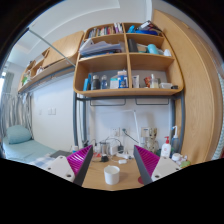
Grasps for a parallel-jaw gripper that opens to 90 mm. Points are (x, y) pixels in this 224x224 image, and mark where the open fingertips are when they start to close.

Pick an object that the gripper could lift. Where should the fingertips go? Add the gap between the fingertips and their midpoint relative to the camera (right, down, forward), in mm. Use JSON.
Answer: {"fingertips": [[102, 173], [120, 173]], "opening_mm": 90, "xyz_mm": [-2, 308, 353]}

